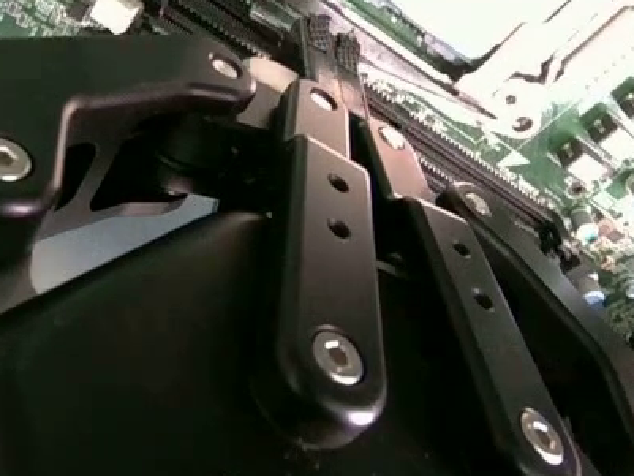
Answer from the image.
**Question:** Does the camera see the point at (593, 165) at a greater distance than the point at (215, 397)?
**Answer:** yes

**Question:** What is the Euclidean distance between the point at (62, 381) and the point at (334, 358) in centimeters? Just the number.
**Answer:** 3

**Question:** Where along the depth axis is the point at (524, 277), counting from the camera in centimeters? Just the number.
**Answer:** 12

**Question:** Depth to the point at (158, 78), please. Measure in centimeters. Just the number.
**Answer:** 10

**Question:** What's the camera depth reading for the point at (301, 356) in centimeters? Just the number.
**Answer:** 7

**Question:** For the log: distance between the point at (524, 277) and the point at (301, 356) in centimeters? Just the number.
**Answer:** 6

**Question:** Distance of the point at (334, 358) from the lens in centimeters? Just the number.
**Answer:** 7

